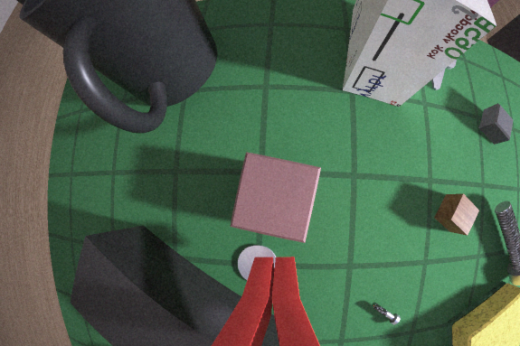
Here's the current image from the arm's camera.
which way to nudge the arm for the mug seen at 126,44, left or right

In this image, the mug seen at 126,44 sits on the gripper's left.

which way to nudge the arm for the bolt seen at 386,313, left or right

In this image, the bolt seen at 386,313 sits on the gripper's right.

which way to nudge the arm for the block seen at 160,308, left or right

In this image, the block seen at 160,308 sits on the gripper's left.

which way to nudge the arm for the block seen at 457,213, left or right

In this image, the block seen at 457,213 sits on the gripper's right.

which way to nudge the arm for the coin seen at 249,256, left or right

In this image, the coin seen at 249,256 sits on the gripper's left.

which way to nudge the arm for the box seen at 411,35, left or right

In this image, the box seen at 411,35 sits on the gripper's right.

